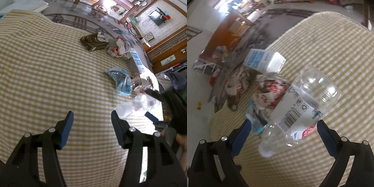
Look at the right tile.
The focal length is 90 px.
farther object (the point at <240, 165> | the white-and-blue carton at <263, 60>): the point at <240, 165>
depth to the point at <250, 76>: 221 mm
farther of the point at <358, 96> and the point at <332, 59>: the point at <332, 59>
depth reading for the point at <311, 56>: 157 mm
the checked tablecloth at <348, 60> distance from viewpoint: 114 mm
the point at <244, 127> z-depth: 89 mm
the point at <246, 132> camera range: 90 mm
